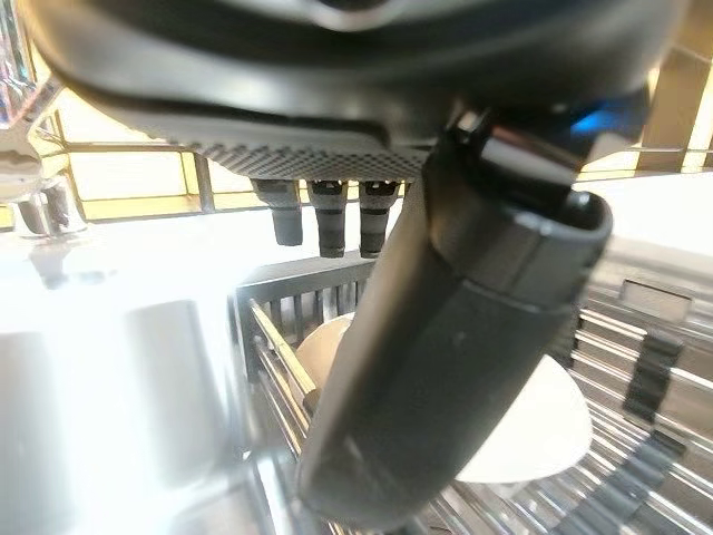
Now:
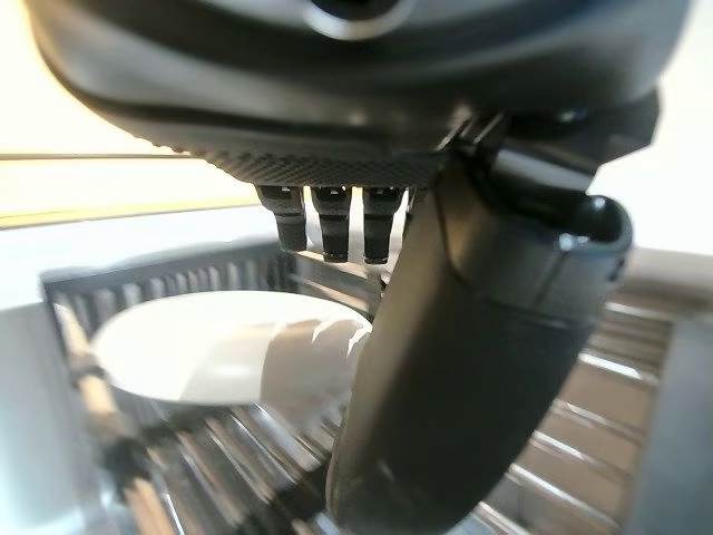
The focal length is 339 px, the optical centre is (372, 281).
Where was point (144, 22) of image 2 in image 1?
on the gripper
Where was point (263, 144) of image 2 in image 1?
on the gripper
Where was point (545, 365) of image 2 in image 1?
on the gripper
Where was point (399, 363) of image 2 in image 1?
on the gripper
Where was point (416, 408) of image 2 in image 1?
on the gripper
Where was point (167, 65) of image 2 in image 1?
on the gripper
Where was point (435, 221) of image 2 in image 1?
on the gripper
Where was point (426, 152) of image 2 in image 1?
on the gripper
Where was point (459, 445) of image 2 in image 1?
on the gripper
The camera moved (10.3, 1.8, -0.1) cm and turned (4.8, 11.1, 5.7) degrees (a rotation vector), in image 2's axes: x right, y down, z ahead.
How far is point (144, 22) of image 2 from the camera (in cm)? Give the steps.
Same point in image 1: it moves with the camera, so can't triangulate
Depth by eye ≈ 4.1 cm
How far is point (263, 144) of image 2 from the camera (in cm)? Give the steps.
Same point in image 1: it moves with the camera, so can't triangulate
Depth by eye ≈ 5.9 cm
